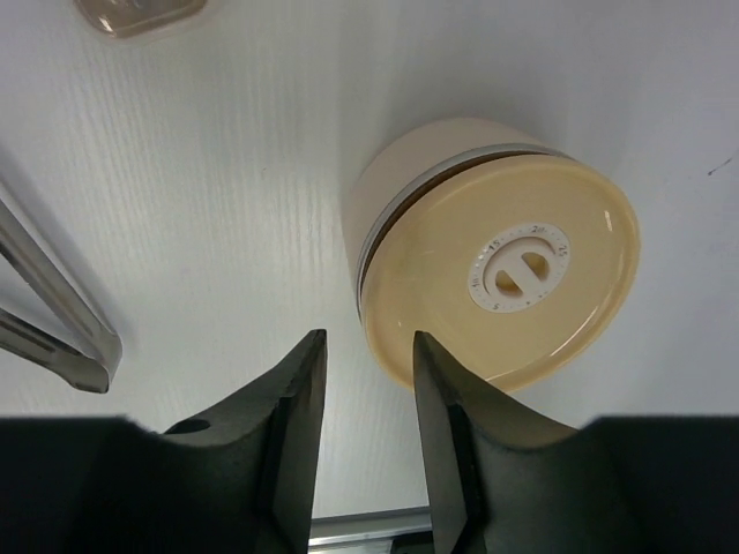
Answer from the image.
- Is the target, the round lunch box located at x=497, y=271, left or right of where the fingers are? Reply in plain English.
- It's right for the round lunch box located at x=497, y=271.
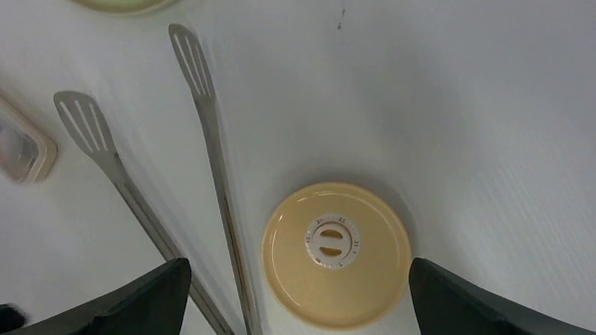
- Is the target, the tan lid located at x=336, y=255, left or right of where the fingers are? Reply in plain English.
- It's right for the tan lid located at x=336, y=255.
